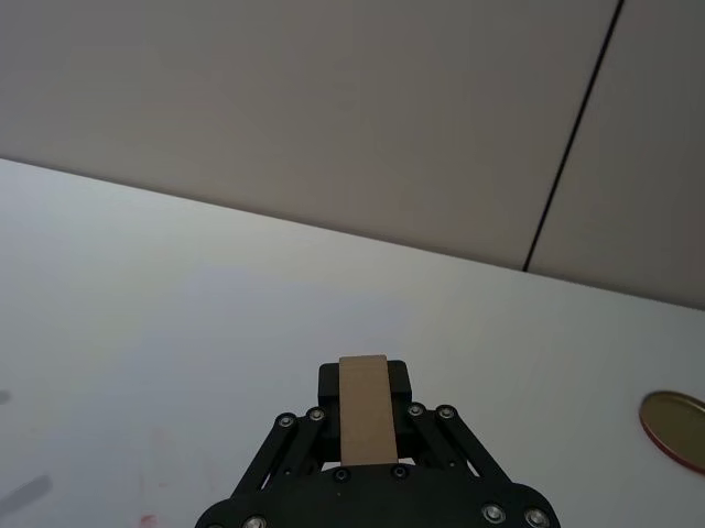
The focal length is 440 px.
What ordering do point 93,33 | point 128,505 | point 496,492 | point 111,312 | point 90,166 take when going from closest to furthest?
point 496,492 < point 128,505 < point 111,312 < point 93,33 < point 90,166

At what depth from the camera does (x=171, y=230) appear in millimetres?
476

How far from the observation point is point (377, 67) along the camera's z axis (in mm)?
394

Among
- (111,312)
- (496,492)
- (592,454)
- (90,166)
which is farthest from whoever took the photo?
(90,166)

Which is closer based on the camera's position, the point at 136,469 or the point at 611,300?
the point at 136,469

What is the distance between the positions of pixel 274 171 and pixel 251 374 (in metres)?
0.24

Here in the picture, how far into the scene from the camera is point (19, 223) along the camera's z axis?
1.524ft

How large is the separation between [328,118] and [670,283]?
1.260ft

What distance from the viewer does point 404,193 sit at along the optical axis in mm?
460

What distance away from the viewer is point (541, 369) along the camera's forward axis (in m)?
0.36

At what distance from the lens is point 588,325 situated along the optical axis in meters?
0.41

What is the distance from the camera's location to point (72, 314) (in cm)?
36.6

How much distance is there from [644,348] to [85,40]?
2.077ft

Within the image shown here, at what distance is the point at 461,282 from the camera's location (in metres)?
0.45

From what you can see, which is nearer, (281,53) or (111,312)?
(111,312)

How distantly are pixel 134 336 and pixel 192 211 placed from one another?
197mm

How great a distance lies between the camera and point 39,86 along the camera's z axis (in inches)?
19.71

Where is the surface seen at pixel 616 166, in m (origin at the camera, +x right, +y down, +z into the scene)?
(0.239, -0.088, 0.387)

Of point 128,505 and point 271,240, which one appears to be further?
point 271,240

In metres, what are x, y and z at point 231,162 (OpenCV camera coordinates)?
(-0.136, -0.117, 0.494)

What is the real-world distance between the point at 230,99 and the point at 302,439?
0.40 metres

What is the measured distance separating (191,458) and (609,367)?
0.34 meters

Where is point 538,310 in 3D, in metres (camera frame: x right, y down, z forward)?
(0.181, 0.045, 0.419)
